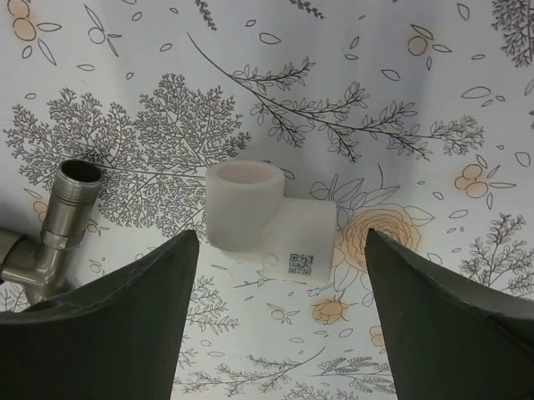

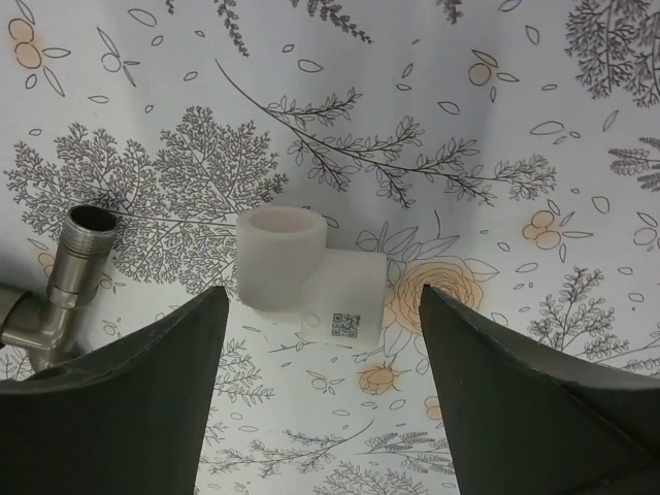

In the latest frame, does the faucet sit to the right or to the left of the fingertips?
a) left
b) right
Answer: a
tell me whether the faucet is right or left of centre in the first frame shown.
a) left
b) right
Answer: a
